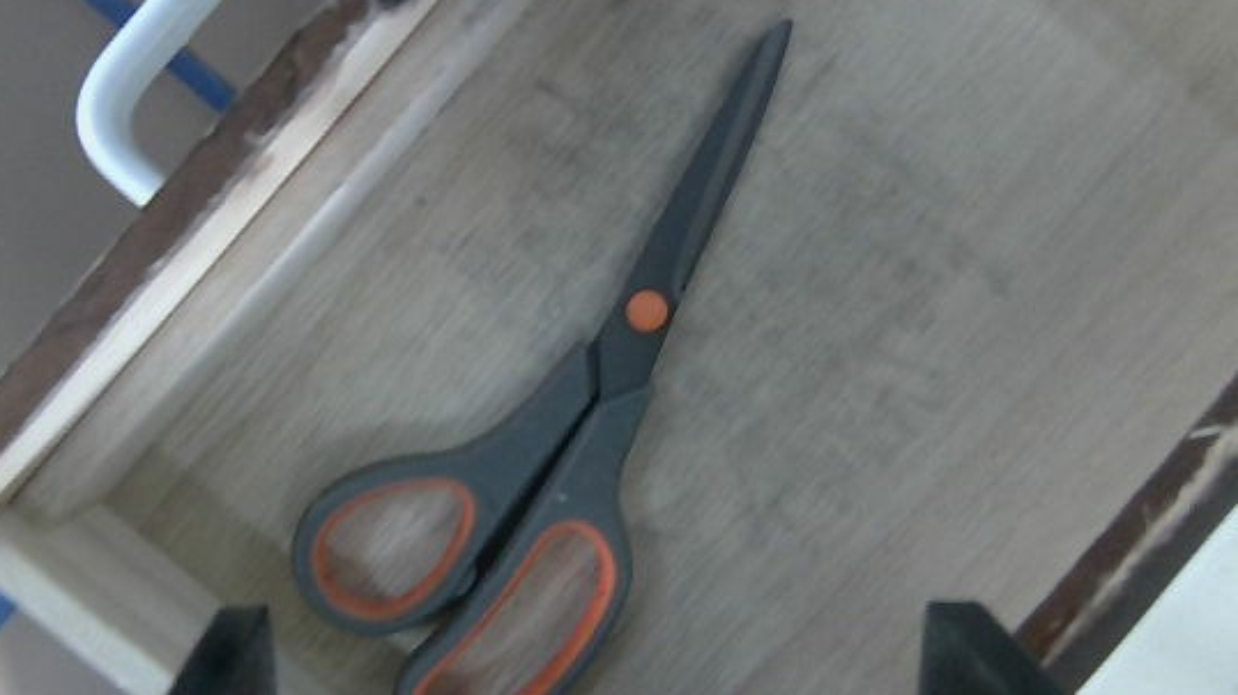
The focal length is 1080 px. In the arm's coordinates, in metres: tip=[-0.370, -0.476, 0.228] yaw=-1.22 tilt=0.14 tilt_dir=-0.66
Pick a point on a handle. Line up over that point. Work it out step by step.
Handle: pixel (525, 634)
Where the gripper would land: (527, 460)
Gap right in the picture ≈ 0.000 m
Gap up in the picture ≈ -0.045 m
Picture right, in the arm's axes = (cos(yaw), sin(yaw)) = (cos(-1.22), sin(-1.22)) = (0.344, -0.939)
Picture up, in the arm's axes = (-sin(yaw), cos(yaw)) = (0.939, 0.344)
Move = gap right × picture right + gap up × picture up = 0.000 × (0.344, -0.939) + (-0.045) × (0.939, 0.344) = (-0.042, -0.015) m
Target = tip + move = (-0.370, -0.476) + (-0.042, -0.015) = (-0.412, -0.491) m
Length of the move = √((-0.042)² + (-0.015)²) = 0.045 m
Lined up before the move (within 0.02 m)? 0.045 ≥ 0.02, so no
